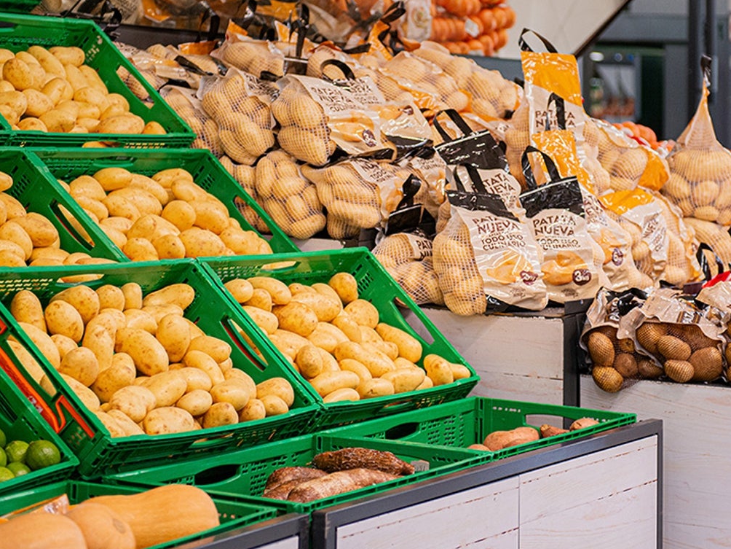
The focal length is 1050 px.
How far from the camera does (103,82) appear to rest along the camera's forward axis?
355 centimetres

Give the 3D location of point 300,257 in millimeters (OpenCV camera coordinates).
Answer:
(-185, -50, 2971)

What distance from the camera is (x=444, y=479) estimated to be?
2.01m

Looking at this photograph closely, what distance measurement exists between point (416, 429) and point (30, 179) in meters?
1.25

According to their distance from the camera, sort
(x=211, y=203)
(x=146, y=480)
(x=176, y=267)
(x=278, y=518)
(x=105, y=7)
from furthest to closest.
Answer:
(x=105, y=7), (x=211, y=203), (x=176, y=267), (x=146, y=480), (x=278, y=518)

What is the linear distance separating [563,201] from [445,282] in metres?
0.47

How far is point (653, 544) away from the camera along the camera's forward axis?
2.64m

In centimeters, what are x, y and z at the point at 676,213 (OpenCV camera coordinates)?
(114, -22, 383)

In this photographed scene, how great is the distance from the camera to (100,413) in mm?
2108

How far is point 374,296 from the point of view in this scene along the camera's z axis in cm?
312

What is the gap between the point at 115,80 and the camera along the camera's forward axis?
354 centimetres

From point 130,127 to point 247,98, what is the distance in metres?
0.45

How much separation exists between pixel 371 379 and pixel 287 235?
3.00ft

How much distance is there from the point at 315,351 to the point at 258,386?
23cm

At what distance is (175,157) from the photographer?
332 cm

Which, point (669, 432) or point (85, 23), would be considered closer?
point (669, 432)

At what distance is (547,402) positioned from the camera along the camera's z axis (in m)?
2.96

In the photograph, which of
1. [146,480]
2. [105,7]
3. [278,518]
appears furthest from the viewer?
[105,7]

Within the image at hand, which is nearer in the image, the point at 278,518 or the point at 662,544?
the point at 278,518

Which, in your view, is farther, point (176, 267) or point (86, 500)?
point (176, 267)

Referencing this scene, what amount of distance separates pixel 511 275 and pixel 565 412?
482 millimetres

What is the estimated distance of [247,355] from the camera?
2.58 meters

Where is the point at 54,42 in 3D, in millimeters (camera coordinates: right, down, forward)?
(-1063, -790, 3570)
